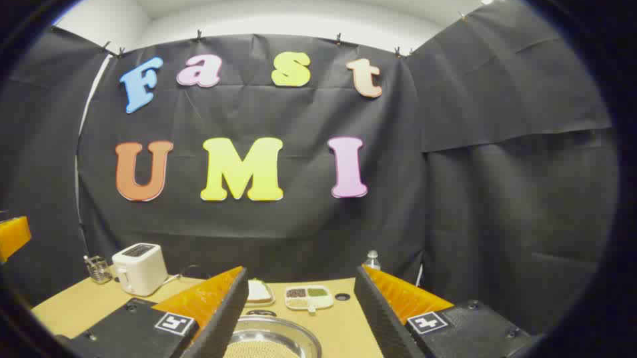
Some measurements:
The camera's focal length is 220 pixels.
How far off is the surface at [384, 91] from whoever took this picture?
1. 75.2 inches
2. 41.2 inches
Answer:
2
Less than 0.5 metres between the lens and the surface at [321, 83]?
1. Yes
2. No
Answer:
2
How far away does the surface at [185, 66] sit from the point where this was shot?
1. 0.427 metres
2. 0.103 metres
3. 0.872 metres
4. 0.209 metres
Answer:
3
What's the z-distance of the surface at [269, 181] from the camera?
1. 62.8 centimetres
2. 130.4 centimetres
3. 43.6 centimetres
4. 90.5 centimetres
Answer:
4
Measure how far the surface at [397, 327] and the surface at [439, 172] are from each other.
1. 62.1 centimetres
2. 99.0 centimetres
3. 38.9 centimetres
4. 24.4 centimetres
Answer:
2
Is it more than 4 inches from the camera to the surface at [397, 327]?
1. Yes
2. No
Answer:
2
